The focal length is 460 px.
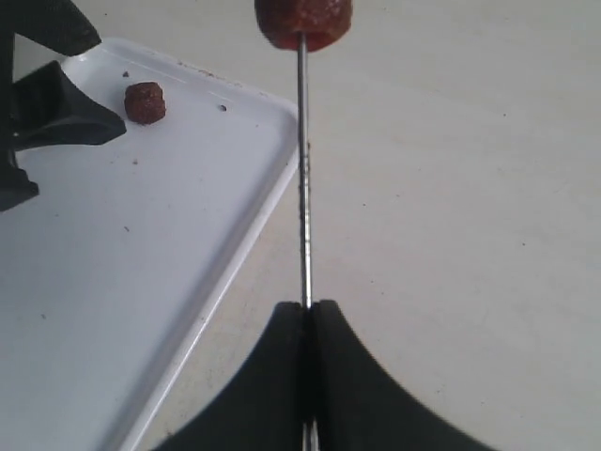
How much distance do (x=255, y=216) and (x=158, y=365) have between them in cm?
9.6

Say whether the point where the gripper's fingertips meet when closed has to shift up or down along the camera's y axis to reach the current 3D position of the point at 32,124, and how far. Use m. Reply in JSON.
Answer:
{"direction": "up", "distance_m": 0.071}

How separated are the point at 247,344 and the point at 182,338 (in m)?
0.035

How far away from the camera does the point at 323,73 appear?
320 millimetres

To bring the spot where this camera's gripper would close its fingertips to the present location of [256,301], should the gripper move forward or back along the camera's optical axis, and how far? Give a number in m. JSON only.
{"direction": "forward", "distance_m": 0.137}

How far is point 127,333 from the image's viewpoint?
257mm

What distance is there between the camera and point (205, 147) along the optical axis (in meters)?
0.303

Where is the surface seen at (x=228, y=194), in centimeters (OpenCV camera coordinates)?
(-4.4, -0.8, 28.6)

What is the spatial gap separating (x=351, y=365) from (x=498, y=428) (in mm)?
177

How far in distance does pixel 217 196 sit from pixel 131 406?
0.123 m

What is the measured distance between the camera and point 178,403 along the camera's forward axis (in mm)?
240

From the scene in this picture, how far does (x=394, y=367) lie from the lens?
0.775ft

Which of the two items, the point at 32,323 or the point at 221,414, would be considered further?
the point at 32,323

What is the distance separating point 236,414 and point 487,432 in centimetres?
19.4

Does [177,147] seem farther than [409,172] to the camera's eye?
Yes

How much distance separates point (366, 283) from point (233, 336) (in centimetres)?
7.8

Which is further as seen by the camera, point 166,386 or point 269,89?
point 269,89

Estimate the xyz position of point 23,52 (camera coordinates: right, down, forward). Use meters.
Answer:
(-0.210, -0.119, 0.357)

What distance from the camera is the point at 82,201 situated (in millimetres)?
294

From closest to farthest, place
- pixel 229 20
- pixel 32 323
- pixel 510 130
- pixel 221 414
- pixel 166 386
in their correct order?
pixel 221 414
pixel 166 386
pixel 32 323
pixel 510 130
pixel 229 20

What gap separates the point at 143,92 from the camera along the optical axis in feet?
0.993

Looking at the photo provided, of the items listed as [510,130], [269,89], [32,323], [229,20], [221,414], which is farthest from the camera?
[229,20]

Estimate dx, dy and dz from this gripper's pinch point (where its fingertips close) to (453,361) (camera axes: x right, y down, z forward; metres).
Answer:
(0.076, 0.044, 0.115)

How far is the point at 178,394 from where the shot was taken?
241mm

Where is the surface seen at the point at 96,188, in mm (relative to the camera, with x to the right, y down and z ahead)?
(-129, -12, 297)

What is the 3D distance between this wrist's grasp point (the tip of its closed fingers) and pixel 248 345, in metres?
0.137

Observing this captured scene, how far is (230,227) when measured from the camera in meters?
0.277
